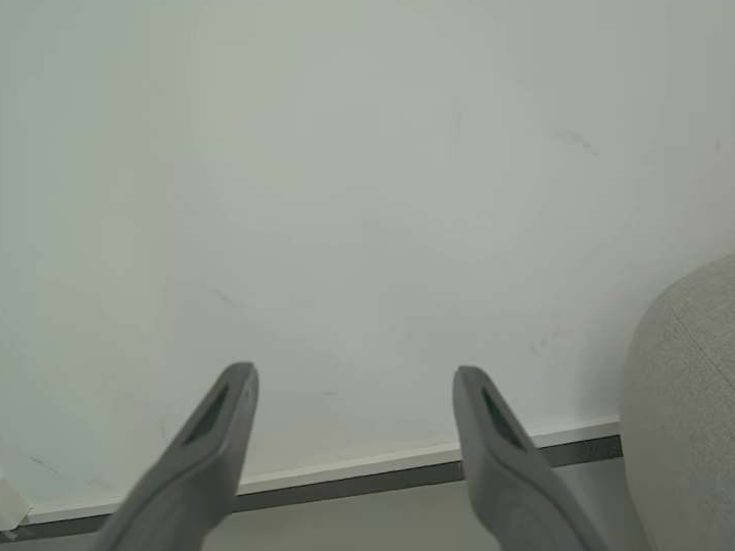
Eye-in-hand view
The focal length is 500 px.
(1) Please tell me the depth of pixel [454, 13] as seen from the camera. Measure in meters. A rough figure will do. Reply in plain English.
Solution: 0.48 m from the camera.
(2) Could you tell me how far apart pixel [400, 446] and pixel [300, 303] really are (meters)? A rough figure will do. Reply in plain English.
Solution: Around 0.27 m.
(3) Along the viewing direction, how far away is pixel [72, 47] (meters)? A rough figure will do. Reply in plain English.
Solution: The camera is 0.53 m from pixel [72, 47].
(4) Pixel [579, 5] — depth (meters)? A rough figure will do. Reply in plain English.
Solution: That's 0.47 m.
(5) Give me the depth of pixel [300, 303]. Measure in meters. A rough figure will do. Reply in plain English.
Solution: The camera is 0.62 m from pixel [300, 303].
